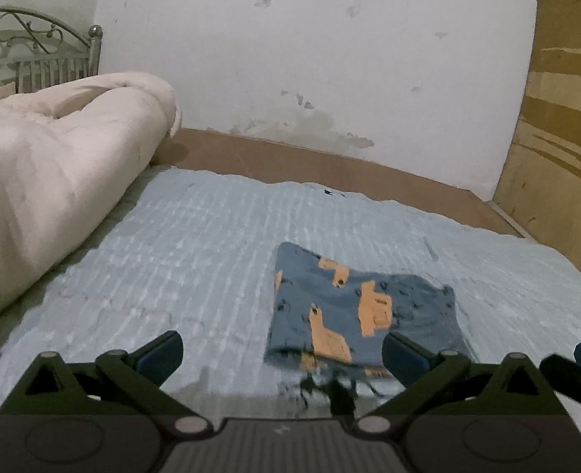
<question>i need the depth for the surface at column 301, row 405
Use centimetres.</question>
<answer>22.0 centimetres.</answer>
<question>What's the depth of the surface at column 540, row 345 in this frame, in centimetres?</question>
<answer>33.0 centimetres.</answer>
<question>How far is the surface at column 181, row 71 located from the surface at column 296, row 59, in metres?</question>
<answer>0.554 metres.</answer>
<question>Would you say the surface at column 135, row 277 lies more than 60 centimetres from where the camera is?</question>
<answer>No.</answer>
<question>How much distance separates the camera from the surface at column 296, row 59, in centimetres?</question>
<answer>124.6 centimetres.</answer>
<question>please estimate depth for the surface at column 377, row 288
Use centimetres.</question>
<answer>34.8 centimetres.</answer>
